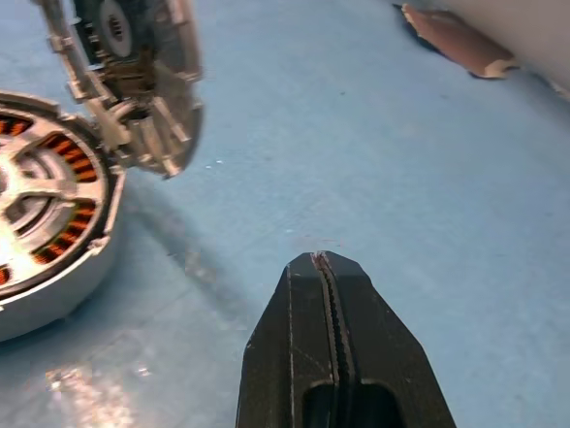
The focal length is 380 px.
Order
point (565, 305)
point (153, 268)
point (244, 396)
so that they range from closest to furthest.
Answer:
point (244, 396), point (153, 268), point (565, 305)

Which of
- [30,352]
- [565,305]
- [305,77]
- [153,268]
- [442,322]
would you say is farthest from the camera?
[305,77]

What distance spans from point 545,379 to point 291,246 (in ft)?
0.474

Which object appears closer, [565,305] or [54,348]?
[54,348]

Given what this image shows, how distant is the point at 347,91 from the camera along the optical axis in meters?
0.296

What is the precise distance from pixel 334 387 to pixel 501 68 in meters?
0.466

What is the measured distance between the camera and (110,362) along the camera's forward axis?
0.138 metres

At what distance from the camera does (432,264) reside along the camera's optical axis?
0.711ft

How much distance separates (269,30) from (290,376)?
1.037 ft

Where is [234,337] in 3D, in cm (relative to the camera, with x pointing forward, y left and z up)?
(15.5, 2.1, -5.0)

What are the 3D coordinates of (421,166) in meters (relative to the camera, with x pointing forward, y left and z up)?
(0.264, -0.092, 0.032)

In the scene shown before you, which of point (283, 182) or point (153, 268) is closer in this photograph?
point (153, 268)

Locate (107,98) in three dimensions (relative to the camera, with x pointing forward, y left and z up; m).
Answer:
(0.139, 0.065, 0.042)

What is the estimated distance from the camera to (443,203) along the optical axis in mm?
251

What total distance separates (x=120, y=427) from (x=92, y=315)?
4.2cm

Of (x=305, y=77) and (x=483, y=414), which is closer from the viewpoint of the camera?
(x=483, y=414)

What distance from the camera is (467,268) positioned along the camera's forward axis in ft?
0.741

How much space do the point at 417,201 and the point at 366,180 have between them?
0.035 m

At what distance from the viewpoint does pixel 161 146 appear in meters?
0.127

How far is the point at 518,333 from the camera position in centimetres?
20.7

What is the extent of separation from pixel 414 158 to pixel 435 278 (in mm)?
92

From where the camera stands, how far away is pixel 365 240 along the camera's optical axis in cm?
20.9

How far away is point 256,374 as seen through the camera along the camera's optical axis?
6.3 centimetres
